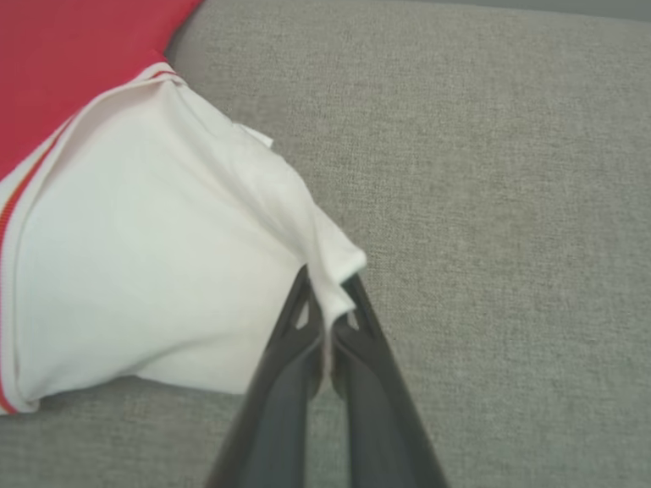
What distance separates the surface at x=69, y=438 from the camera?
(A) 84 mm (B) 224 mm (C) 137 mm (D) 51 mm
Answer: (C) 137 mm
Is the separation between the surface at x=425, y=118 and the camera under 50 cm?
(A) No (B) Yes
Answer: (B) Yes
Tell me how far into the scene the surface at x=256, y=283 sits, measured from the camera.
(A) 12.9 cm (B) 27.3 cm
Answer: (A) 12.9 cm
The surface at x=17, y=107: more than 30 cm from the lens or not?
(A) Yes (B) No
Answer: (B) No
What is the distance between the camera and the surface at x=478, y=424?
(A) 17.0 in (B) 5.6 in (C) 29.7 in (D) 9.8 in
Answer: (B) 5.6 in
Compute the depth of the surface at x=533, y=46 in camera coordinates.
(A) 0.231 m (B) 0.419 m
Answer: (A) 0.231 m
